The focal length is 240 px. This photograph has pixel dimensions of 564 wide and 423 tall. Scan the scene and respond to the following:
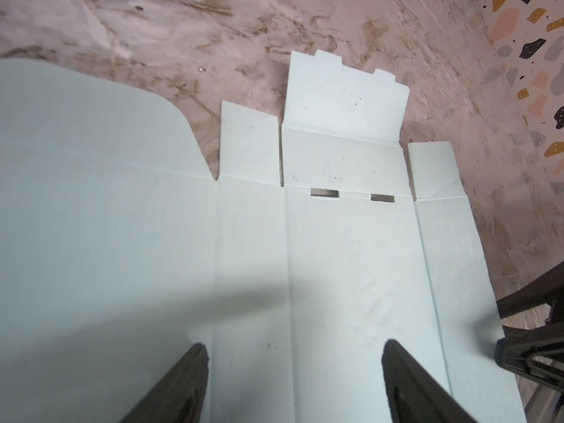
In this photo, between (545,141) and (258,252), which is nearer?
(258,252)

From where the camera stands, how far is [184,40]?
14.3cm

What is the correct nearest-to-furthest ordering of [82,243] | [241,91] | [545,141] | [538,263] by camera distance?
[82,243] → [241,91] → [538,263] → [545,141]

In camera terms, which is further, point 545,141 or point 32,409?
point 545,141

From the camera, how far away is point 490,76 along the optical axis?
0.454 m

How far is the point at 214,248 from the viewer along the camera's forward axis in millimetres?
116

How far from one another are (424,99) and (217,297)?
0.306 meters

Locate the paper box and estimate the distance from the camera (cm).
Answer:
(326, 256), 14.2 cm

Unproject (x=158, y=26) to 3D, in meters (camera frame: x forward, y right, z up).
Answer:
(0.137, -0.066, 0.093)

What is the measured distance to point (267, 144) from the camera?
0.489 ft

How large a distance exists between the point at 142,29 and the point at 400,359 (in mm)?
185

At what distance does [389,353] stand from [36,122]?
0.518 ft

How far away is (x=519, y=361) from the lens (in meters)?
0.128

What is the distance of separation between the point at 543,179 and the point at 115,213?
696mm

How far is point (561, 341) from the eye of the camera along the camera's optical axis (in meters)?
0.117

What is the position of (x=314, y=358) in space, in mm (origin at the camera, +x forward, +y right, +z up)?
(122, 17, -73)

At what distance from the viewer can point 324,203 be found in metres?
0.153

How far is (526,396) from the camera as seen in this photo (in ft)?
0.701
